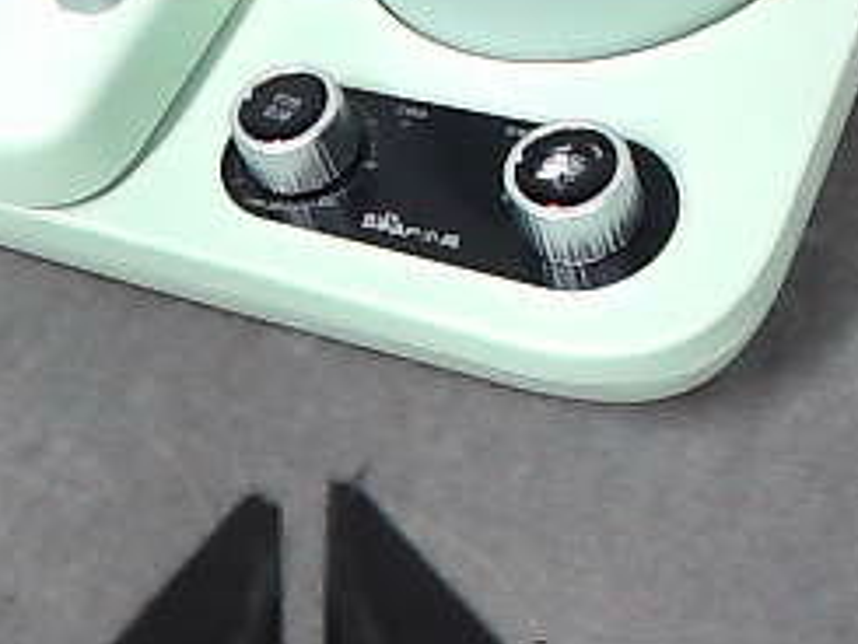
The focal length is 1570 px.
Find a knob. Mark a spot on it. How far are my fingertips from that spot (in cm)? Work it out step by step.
Where the fingertips would meet: pixel (306, 544), depth ~ 12.3 cm
Knob: pixel (292, 117), depth ~ 43.9 cm
Ahead = object depth - fingertip depth = 43.9 - 12.3 = 31.6 cm
Right of the fingertips ~ -0.1 cm
Down from the fingertips ~ -4.3 cm
Total distance = sqrt(ahead**2 + right**2 + down**2) = sqrt(31.6**2 + (-0.1)**2 + (-4.3)**2) = 31.9 cm
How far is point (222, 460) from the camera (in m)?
0.465
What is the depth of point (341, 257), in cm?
42.9
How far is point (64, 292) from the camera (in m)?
0.525
